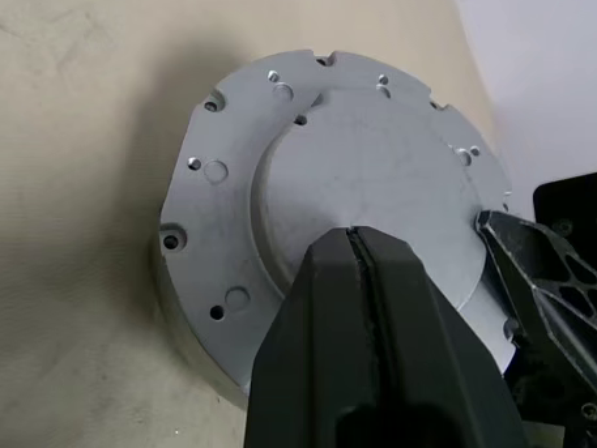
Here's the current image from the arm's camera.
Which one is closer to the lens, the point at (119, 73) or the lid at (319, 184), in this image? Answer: The lid at (319, 184)
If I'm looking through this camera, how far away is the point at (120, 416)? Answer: About 12.2 cm
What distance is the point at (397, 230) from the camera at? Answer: About 11.8 cm
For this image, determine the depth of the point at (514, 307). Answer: About 11.9 cm
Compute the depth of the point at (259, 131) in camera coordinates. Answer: About 11.7 cm
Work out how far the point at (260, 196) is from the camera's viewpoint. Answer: About 10.8 cm
